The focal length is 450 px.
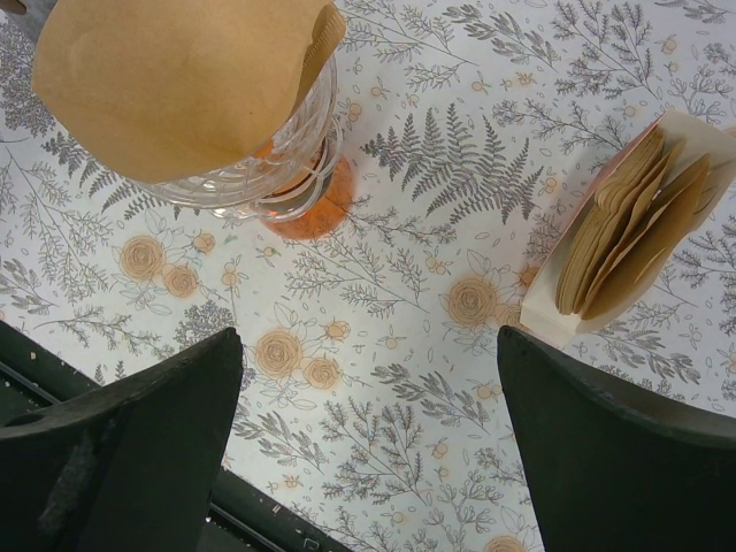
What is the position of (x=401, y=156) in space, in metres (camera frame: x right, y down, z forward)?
(0.026, -0.108, 0.392)

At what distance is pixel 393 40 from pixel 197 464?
39.0 centimetres

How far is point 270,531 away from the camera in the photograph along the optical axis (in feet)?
1.273

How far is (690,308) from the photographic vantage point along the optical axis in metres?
0.382

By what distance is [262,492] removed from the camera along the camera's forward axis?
389mm

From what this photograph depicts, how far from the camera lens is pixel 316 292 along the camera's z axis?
0.390 m

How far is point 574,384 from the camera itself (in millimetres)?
93

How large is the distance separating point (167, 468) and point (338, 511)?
12.95 inches

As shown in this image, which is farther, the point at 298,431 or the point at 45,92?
the point at 298,431

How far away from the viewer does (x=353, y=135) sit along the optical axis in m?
0.394

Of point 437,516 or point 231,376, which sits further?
point 437,516

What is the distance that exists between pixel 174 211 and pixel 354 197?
160 mm

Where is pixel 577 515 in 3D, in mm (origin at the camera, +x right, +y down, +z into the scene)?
(42, 48, 91)

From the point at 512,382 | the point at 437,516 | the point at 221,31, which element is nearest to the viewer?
the point at 512,382

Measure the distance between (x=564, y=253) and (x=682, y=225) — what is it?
7.8 centimetres

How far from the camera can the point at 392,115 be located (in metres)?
0.394

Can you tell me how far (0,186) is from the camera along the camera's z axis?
0.399 m

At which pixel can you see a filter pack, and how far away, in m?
(604, 236), 0.308 m
